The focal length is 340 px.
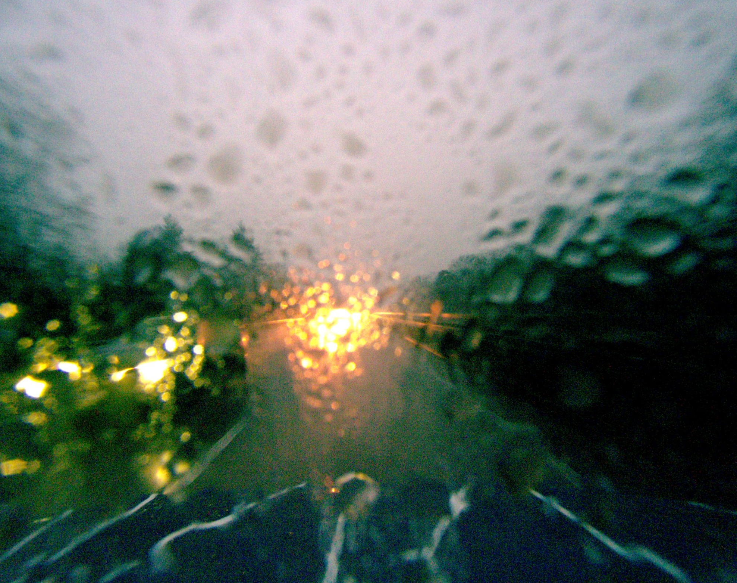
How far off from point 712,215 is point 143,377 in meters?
44.9

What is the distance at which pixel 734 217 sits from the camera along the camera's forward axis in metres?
32.5

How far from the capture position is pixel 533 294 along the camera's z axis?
6650 cm

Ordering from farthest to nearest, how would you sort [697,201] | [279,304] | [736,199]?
[279,304], [697,201], [736,199]

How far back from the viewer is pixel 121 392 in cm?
489

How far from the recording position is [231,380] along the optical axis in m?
7.33

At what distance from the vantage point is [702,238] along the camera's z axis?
32531 millimetres

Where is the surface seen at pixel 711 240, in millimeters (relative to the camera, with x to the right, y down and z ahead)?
(30820, -4421, 32570)

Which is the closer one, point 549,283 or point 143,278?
point 143,278

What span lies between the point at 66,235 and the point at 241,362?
39446 millimetres

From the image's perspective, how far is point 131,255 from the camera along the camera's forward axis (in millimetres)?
24972

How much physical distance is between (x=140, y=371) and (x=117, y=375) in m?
0.32

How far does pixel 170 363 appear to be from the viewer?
5.24 meters

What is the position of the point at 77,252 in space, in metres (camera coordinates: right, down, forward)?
(-31.06, -4.03, 35.08)

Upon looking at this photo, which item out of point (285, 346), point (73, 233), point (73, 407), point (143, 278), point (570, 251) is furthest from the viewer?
point (570, 251)

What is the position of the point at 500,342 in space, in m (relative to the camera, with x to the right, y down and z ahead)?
(3.26, 1.30, 8.55)

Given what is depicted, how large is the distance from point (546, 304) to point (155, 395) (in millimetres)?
61454

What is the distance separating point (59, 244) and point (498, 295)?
226 feet

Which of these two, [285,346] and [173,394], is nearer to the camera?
[173,394]

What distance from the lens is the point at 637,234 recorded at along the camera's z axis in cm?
5243

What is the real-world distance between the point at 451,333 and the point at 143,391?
10591mm

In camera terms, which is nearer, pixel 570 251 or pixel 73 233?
pixel 73 233

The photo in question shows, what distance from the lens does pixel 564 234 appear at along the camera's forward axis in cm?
4900
